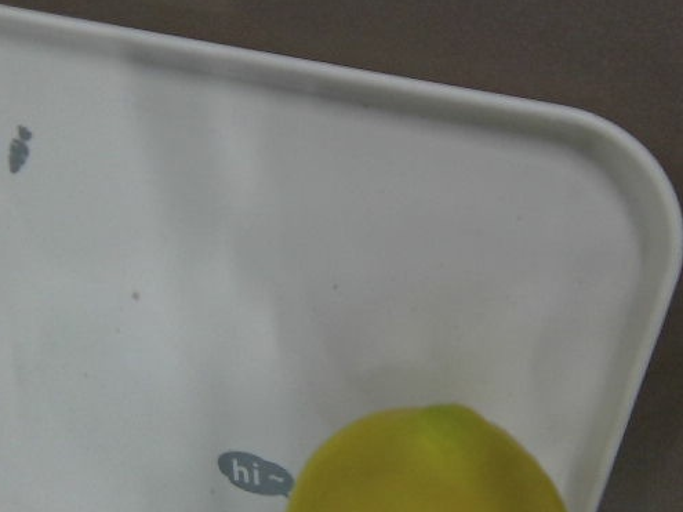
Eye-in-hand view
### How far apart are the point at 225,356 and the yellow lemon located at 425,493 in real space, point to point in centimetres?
10.2 cm

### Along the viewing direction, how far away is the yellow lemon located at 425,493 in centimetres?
12.5 cm

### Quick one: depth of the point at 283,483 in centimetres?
22.0 cm

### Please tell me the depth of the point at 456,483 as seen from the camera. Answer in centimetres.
12.6 cm

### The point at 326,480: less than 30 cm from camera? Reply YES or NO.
YES

